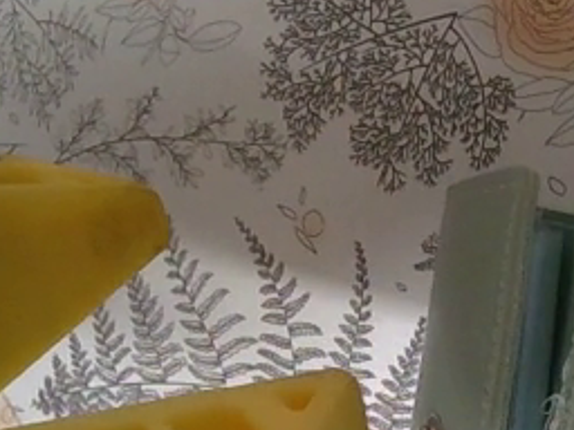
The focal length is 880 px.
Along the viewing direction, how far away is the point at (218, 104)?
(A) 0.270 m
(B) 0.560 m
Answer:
(A)
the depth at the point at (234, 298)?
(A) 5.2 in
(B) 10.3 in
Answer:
(B)
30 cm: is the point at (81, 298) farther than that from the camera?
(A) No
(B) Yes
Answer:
(A)
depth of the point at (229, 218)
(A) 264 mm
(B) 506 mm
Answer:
(A)
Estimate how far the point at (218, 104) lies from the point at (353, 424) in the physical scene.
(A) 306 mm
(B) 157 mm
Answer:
(B)
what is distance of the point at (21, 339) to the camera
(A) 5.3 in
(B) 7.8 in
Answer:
(B)
